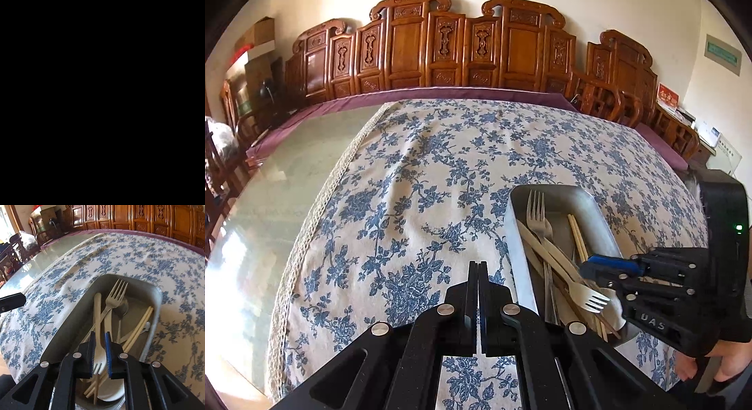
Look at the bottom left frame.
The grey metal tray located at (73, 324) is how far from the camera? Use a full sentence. The grey metal tray located at (73, 324) appears at a camera distance of 16.7 cm.
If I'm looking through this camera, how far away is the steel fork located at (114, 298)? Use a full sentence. From the lens, the steel fork located at (114, 298) is about 19.9 cm away.
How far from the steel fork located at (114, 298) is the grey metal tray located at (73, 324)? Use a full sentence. The 3D distance between the grey metal tray located at (73, 324) and the steel fork located at (114, 298) comes to 8.9 cm.
